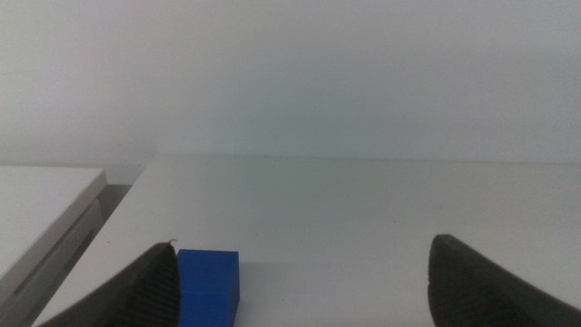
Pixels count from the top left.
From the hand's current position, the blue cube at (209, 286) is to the left.
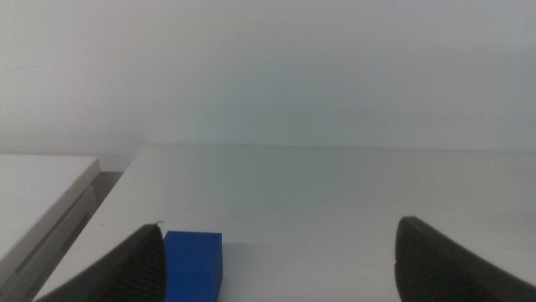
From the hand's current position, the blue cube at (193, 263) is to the left.
